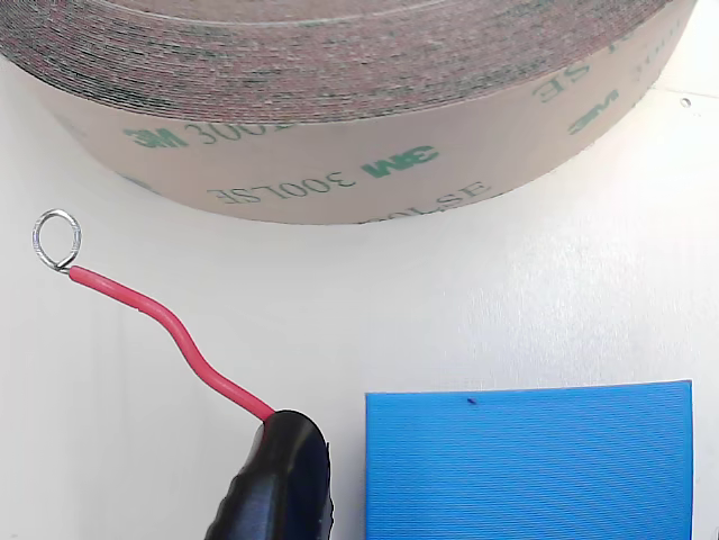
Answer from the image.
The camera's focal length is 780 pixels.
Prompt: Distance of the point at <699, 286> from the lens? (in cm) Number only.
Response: 16.9

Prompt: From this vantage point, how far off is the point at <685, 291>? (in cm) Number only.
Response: 16.8

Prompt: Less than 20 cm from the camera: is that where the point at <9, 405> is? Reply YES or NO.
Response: YES

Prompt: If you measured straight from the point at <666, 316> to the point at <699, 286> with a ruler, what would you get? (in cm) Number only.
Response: 1.2

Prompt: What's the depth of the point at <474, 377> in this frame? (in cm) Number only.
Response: 16.7

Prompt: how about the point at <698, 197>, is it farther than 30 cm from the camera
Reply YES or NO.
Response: NO

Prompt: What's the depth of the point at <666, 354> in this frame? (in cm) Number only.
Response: 16.5

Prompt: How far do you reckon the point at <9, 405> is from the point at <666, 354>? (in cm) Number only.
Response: 15.7

